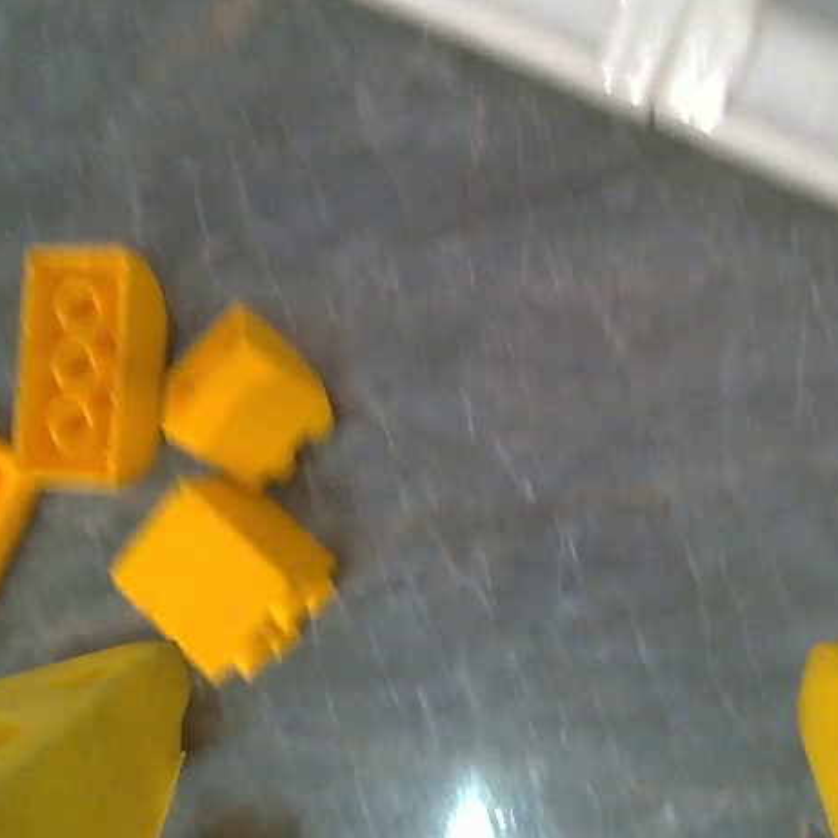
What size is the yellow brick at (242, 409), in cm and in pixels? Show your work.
Real size: about 3.8 cm
Edge pixels: (197, 457), (296, 353)
Apparent size = sqrt((296 - 197)^2 + (457 - 353)^2) = 144 px
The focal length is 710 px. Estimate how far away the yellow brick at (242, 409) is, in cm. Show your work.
Depth = focal length * real size / apparent size = 710 * 3.8 / 144 = 18.7 cm
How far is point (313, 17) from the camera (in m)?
0.210
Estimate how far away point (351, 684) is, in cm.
19.8
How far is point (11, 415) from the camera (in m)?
0.221
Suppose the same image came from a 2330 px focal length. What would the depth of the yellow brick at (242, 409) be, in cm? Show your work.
Depth = focal length * real size / apparent size = 2330 * 3.8 / 144 = 61.5 cm
